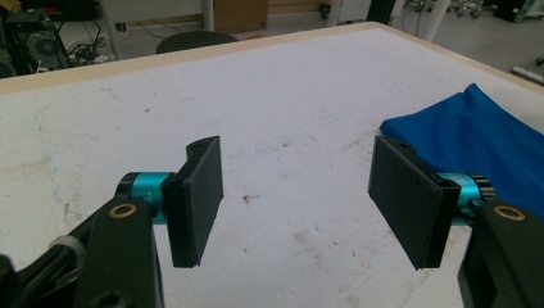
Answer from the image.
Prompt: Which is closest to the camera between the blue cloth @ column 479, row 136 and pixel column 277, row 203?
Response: Pixel column 277, row 203

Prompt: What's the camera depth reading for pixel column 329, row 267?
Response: Roughly 18.5 cm

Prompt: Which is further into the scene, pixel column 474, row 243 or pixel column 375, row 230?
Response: Pixel column 375, row 230

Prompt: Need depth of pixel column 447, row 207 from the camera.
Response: Roughly 7.3 cm

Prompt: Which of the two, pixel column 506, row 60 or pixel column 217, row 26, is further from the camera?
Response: Pixel column 506, row 60

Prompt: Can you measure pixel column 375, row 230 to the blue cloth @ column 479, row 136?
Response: Roughly 20.4 cm

